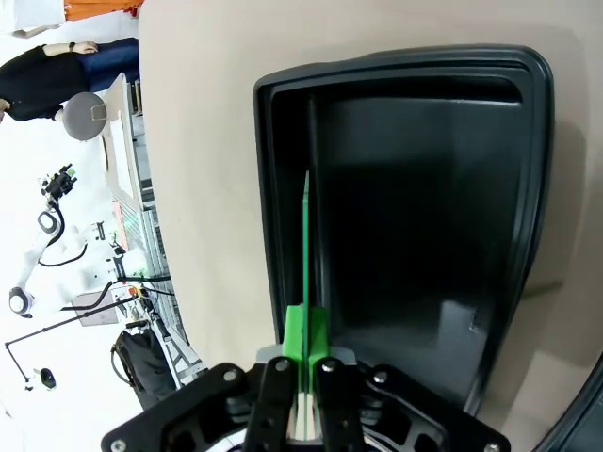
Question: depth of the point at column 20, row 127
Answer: Around 1.821 meters

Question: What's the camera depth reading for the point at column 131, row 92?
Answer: Around 1.121 meters

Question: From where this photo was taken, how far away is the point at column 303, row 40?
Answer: Around 0.169 meters

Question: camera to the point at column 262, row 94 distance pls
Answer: Around 0.164 meters

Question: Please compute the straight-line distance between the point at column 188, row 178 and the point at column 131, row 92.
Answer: Around 1.060 meters

